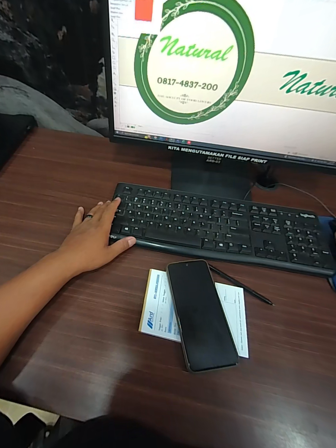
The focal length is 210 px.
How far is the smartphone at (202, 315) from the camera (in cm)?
34.0
